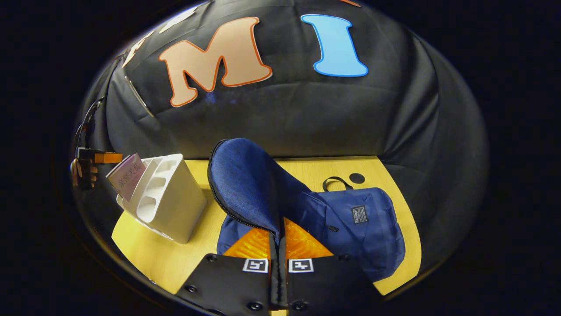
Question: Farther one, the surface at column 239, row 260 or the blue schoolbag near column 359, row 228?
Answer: It would be the blue schoolbag near column 359, row 228.

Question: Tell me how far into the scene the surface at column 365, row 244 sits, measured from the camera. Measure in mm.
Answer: The camera is 201 mm from the surface at column 365, row 244.

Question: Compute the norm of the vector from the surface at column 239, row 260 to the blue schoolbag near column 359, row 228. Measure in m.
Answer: ~0.279 m

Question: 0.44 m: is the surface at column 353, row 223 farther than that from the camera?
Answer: No

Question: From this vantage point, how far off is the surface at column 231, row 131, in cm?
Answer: The surface at column 231, row 131 sits about 45.2 cm away.

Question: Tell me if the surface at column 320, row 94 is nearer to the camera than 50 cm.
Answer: Yes

